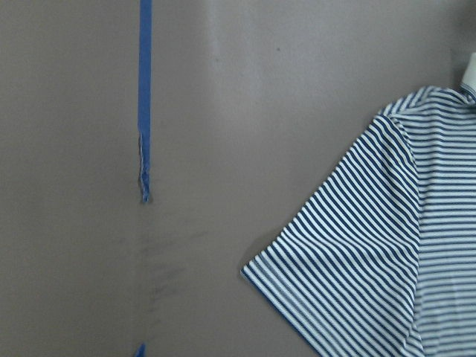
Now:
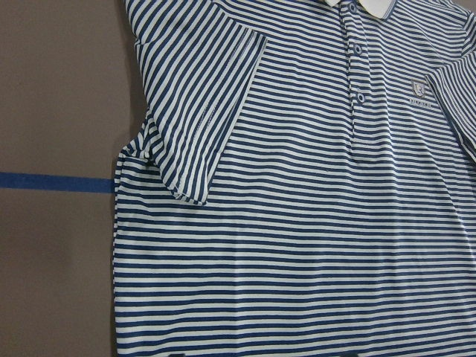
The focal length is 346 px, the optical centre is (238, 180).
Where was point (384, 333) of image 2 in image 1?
out of view
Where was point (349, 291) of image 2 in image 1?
out of view
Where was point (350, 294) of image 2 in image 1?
out of view
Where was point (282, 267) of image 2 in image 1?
out of view
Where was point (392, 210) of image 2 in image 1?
out of view
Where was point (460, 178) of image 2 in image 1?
out of view
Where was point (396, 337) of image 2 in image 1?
out of view
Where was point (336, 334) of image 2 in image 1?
out of view
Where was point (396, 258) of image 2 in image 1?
out of view
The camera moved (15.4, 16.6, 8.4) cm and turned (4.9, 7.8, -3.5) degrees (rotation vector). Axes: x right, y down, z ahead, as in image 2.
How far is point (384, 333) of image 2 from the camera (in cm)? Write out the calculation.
Same point in image 1: out of view, so can't triangulate
Estimated depth ≈ 30.5 cm
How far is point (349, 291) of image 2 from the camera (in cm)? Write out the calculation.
Same point in image 1: out of view, so can't triangulate
Estimated depth ≈ 29.9 cm
